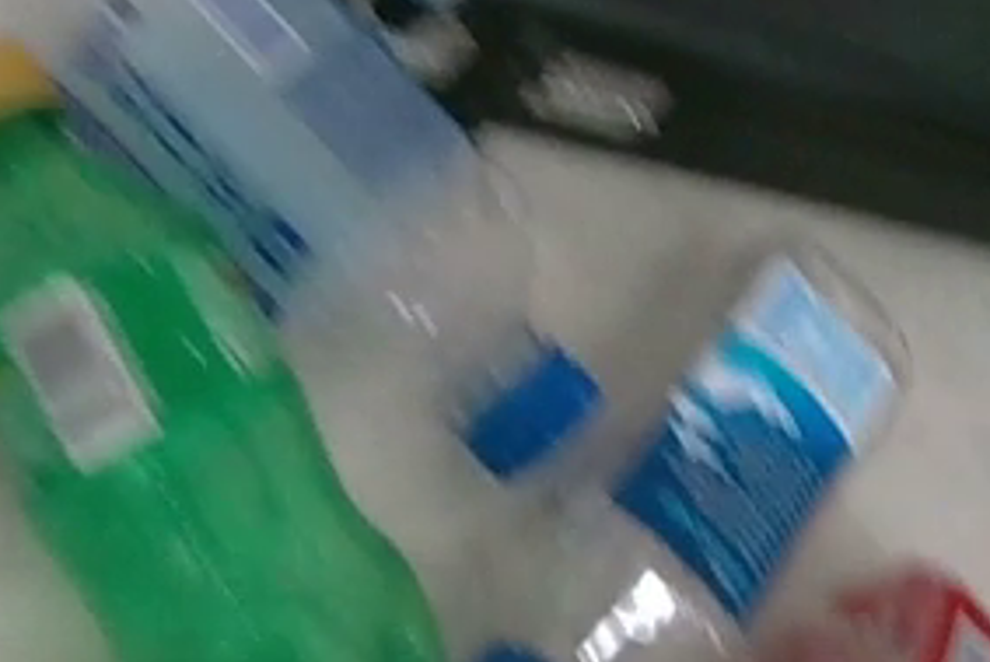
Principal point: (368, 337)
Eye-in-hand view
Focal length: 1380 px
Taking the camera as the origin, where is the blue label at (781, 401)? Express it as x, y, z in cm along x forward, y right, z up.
(31.4, 9.4, -1.5)
